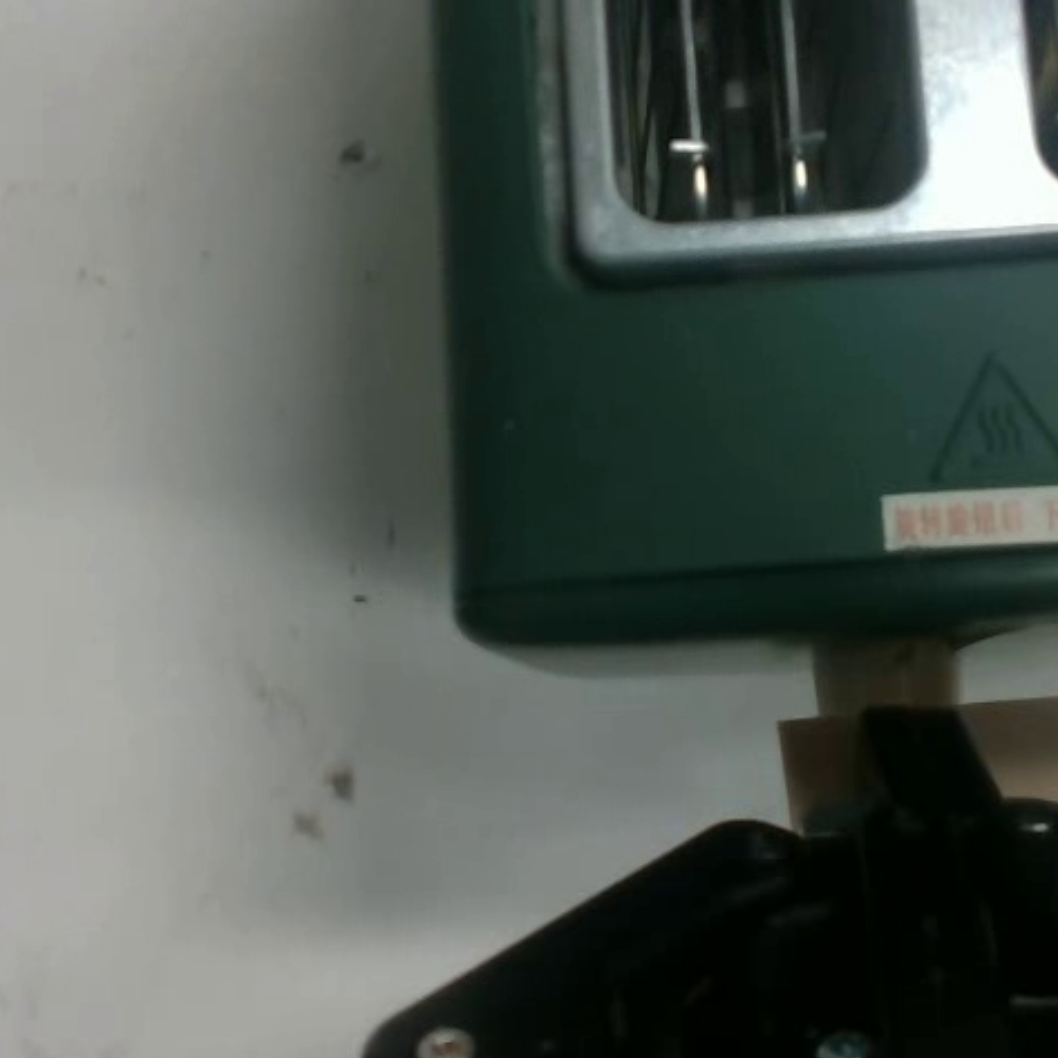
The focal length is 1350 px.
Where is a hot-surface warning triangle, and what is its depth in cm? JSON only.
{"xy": [1000, 421], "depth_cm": 15.6}
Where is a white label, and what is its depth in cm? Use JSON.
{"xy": [1021, 517], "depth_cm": 15.5}
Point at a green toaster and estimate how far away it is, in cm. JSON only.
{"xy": [868, 484], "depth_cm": 15.5}
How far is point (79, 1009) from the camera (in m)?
0.306
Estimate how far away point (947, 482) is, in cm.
15.5
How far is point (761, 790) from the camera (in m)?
0.312
